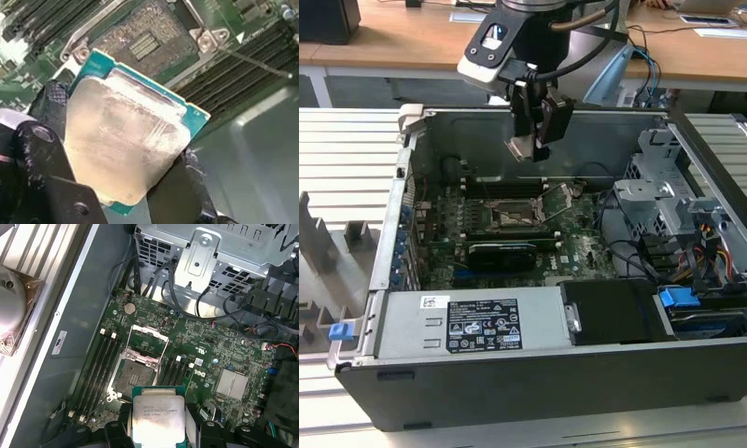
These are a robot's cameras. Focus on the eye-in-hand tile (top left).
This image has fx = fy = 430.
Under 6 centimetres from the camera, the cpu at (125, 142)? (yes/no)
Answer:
No.
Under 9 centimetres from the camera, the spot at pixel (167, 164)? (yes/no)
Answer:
No.
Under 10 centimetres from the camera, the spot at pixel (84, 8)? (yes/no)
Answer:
No.
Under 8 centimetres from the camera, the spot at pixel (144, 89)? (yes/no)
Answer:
No.
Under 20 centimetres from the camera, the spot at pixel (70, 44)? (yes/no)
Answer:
No.
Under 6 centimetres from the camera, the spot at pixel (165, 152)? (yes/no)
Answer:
No.
